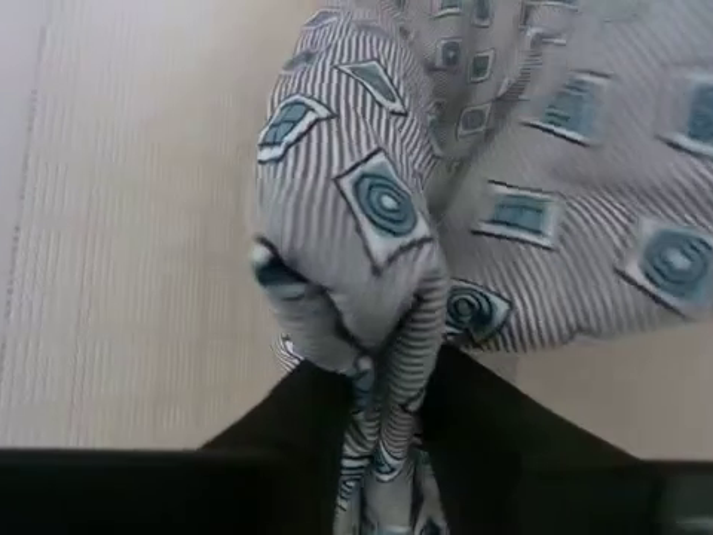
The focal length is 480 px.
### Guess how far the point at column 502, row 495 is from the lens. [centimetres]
6.2

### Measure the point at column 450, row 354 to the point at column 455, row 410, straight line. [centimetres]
1.7

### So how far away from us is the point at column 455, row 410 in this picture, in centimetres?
7.8

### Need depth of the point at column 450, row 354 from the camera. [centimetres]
9.4

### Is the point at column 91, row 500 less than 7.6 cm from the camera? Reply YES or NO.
YES.

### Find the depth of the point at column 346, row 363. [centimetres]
8.2

